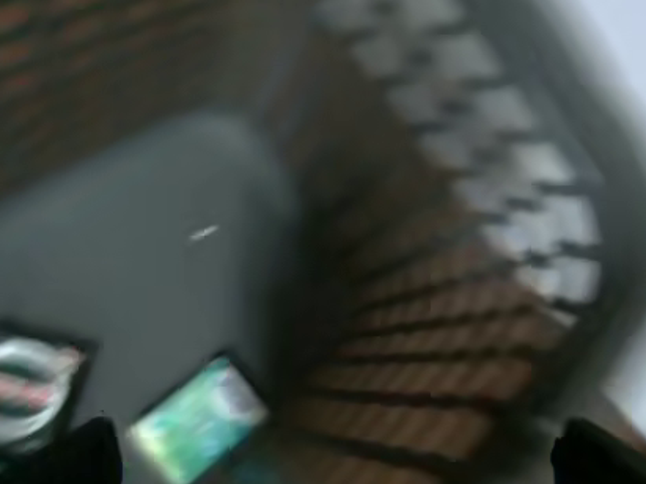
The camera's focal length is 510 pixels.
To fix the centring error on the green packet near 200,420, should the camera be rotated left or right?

Left.

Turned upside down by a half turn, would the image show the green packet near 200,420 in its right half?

Yes.

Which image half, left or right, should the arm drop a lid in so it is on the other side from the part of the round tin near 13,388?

Right.

